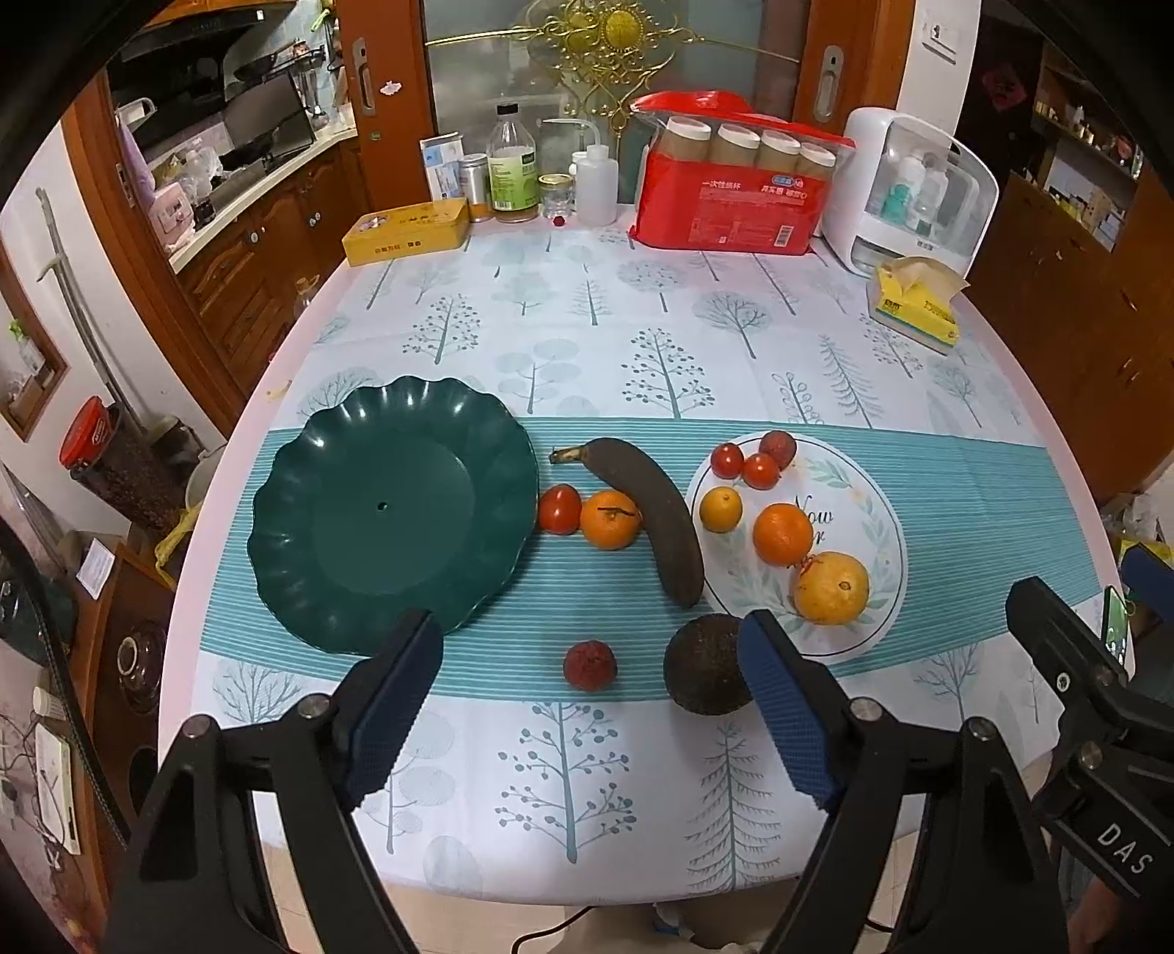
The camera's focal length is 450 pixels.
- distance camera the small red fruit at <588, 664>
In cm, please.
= 24.8
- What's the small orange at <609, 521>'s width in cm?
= 3.9
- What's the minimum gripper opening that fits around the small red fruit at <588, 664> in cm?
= 3.1
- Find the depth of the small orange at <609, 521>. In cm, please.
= 29.0
